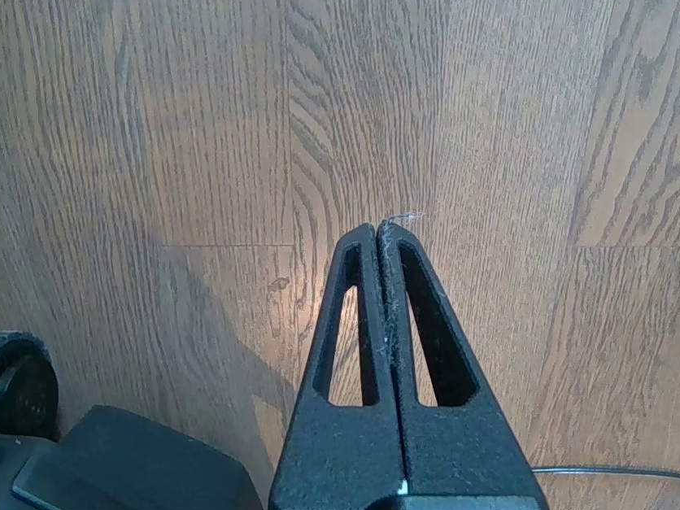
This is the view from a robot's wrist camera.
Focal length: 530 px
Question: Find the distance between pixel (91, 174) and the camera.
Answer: 46 cm

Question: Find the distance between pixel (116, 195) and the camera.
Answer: 46 cm

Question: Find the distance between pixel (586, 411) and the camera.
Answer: 54 cm

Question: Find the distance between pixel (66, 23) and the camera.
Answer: 41 cm

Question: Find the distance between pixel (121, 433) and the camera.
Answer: 48 cm

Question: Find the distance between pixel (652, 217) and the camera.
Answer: 46 cm

